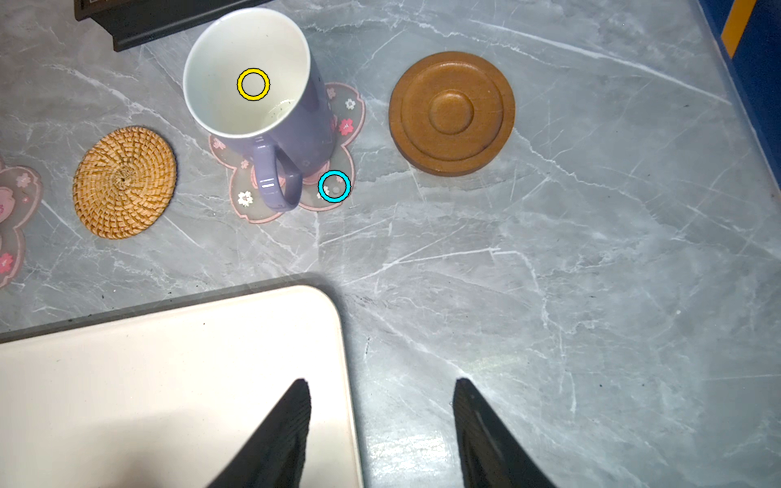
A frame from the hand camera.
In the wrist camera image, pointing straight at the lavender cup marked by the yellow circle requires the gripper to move up.
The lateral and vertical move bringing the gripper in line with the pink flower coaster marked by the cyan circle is 40 millimeters left and 12 millimeters up.
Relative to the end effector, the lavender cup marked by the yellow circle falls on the left.
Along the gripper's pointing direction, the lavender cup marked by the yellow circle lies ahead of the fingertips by 194 millimeters.
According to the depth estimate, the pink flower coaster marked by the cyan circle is 251 millimeters from the camera.
